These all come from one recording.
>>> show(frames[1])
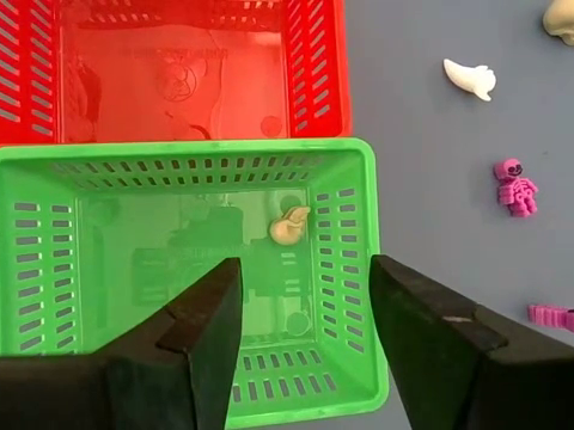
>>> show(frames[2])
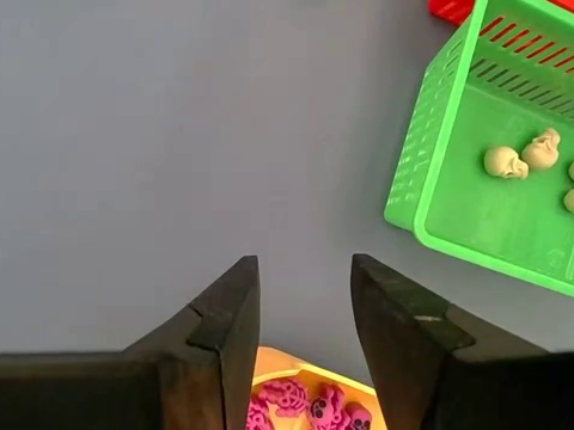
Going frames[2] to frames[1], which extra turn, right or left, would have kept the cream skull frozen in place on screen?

Left.

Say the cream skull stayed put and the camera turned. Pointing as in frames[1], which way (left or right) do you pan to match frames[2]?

Left.

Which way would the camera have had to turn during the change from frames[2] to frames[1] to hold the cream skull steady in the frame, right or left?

Left.

